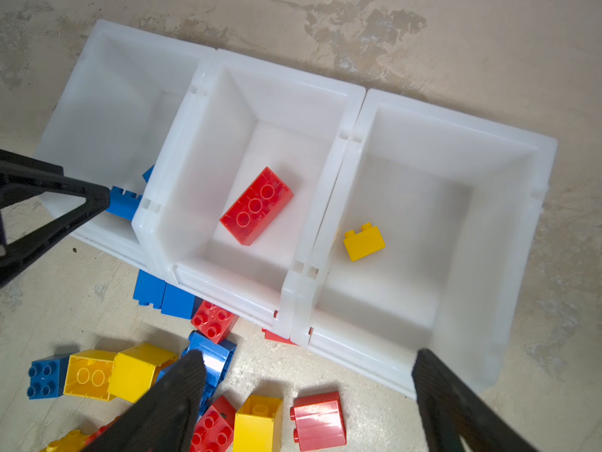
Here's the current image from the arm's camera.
[request] Which is farther from the tips of the gripper's fingers, the small yellow lego at [259, 416] or the blue lego at [46, 372]?
[reply] The blue lego
[request] Which way across the photo must the red lego at [266, 196] be dragged so that it reaches the blue lego at [46, 372]? Answer right or left.
[reply] Left
[request] Which way does the red lego at [266, 196] have to go in the picture to reach the small yellow lego at [259, 416]? Up or down?
[reply] Down
[request] Does a forward translation of 30 cm carry the gripper's fingertips past the point level with the red lego at [266, 196]?
[reply] Yes
